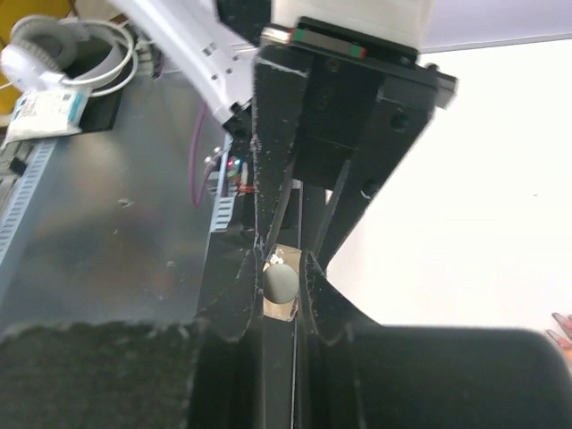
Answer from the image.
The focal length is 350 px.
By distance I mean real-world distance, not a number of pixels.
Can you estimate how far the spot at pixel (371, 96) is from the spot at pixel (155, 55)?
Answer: Around 0.710 meters, point to point.
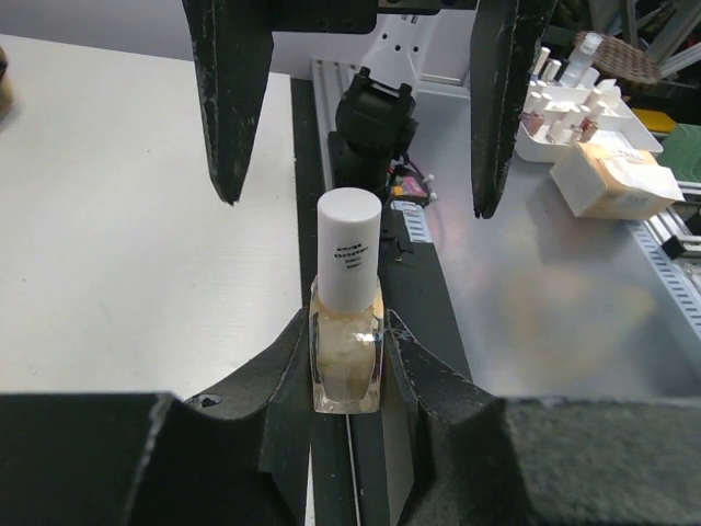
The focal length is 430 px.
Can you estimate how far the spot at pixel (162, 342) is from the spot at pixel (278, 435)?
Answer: Around 0.358 meters, point to point.
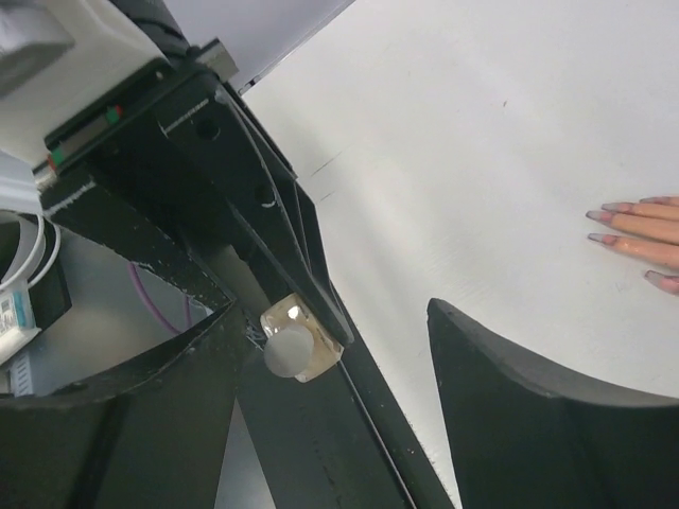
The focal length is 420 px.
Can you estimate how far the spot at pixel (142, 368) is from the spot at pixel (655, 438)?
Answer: Around 0.086 meters, point to point.
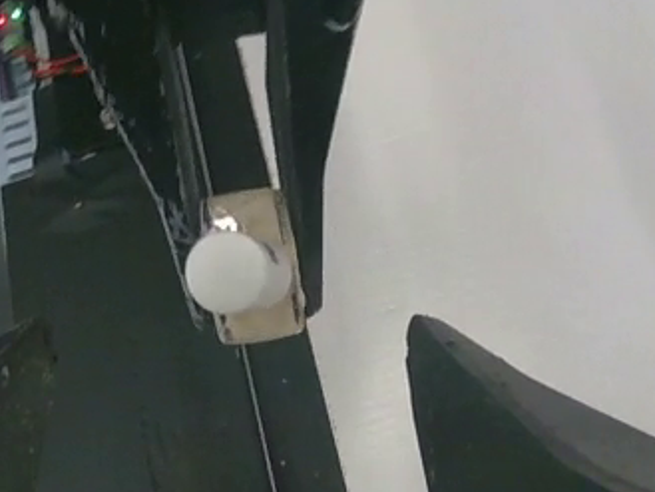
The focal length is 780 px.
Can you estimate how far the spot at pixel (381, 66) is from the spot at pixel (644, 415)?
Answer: Around 0.232 meters, point to point.
